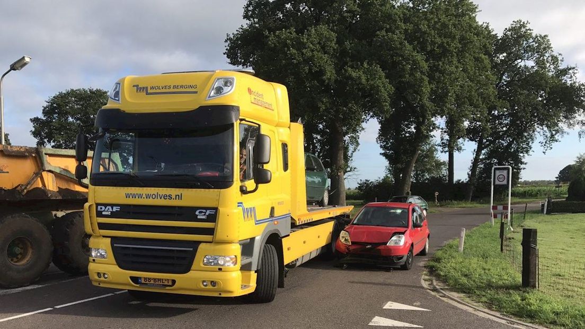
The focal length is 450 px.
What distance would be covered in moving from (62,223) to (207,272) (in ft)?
14.8

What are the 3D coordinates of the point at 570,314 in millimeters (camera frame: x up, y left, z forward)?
(-2026, -3755, 6133)

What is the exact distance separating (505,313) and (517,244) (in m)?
8.97

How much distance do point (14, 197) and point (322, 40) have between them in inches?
752

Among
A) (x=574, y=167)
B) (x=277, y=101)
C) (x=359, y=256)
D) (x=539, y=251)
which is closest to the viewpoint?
(x=277, y=101)

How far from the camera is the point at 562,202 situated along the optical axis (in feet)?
114

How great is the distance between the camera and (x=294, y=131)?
8234mm

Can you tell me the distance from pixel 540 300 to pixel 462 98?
26.6 metres

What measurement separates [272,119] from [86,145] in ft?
8.93

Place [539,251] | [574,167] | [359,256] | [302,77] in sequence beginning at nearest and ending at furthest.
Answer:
[359,256]
[539,251]
[302,77]
[574,167]

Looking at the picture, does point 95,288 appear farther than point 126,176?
Yes

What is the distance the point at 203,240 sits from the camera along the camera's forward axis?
562 cm

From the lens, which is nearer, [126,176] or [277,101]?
[126,176]

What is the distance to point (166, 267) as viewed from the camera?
5.67 metres

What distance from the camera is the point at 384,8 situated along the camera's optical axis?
1019 inches

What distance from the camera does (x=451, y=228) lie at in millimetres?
20703

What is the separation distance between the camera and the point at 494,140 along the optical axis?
5375 cm

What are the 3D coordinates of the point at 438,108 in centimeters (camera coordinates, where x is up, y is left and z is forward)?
(366, -955, 2975)

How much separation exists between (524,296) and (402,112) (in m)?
33.1

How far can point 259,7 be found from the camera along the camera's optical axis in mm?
27969

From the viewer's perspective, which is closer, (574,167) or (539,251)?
(539,251)

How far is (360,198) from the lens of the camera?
181 feet

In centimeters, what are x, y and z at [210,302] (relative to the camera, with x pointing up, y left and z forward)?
(-210, 124, 691)
